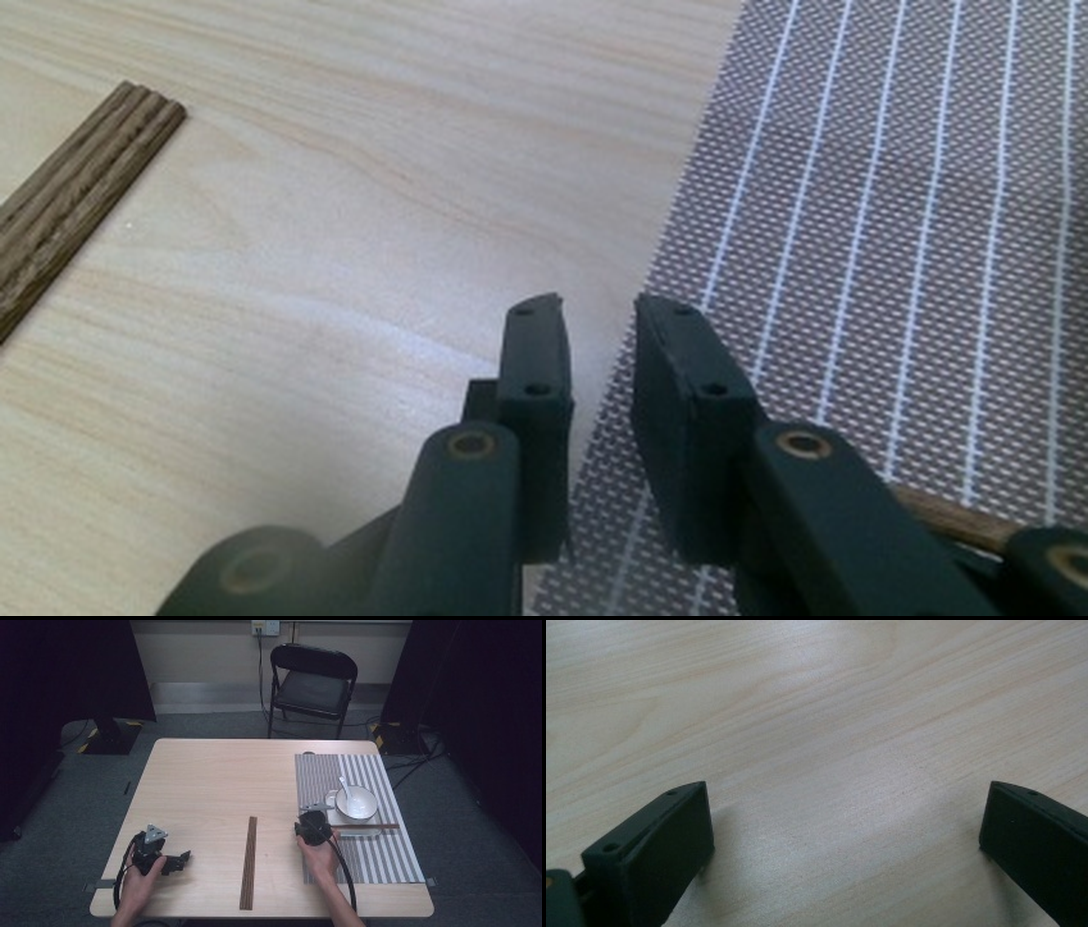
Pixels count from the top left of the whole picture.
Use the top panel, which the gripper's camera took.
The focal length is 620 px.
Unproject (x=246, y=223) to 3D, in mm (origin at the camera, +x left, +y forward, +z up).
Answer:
(67, 139, 19)

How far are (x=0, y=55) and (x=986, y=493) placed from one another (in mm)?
254

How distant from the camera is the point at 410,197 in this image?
139 millimetres

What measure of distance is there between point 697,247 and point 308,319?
82 millimetres

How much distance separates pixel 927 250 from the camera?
4.90 inches

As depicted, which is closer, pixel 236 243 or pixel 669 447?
pixel 669 447

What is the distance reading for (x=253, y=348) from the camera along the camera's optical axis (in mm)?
125

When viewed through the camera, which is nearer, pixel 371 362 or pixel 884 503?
pixel 884 503

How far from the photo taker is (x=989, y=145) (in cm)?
13.4

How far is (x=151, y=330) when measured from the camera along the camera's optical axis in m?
0.128

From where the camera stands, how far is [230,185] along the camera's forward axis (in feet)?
0.471

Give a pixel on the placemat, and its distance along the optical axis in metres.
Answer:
(913,226), 0.127 metres

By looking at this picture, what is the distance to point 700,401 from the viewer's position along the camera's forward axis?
0.235 feet

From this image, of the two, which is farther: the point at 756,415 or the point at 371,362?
the point at 371,362

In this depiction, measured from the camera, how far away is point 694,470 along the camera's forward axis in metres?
0.074

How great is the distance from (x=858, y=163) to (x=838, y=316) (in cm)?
3.8

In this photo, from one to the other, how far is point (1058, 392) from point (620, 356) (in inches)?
3.10

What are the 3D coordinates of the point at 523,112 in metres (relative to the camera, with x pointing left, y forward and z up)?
(0.005, 0.148, 0.047)
